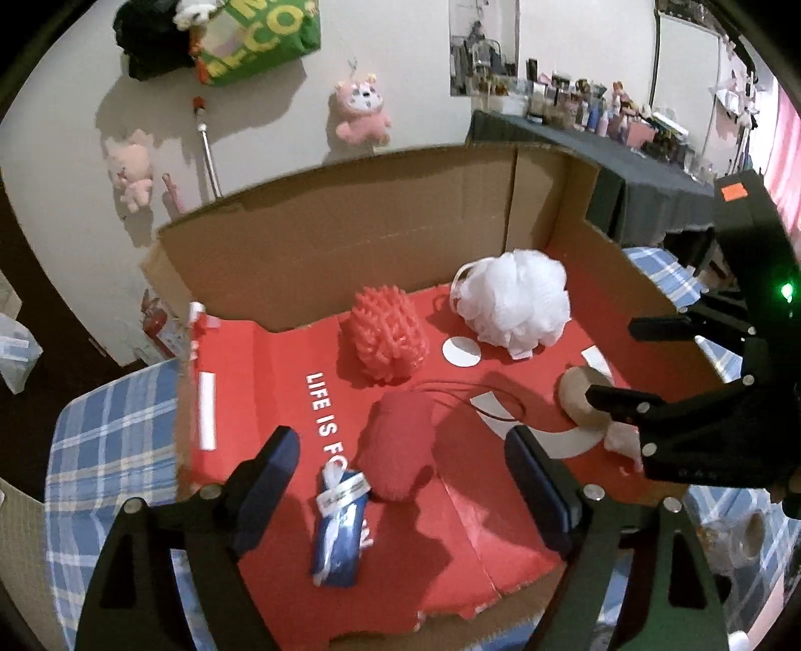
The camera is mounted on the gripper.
Hey, how wide's the coral spiky sponge, in cm? Answer: Around 4.6 cm across.
What does the coral spiky sponge measure lengthwise, in cm? Answer: About 7.0 cm.
Need the farther of the opened cardboard box and the red plush pouch from the camera. Answer: The more distant is the opened cardboard box.
Any idea how far the opened cardboard box at (320, 239) is from the red plush pouch at (400, 446), in cm? Answer: Straight line: 15.7 cm.
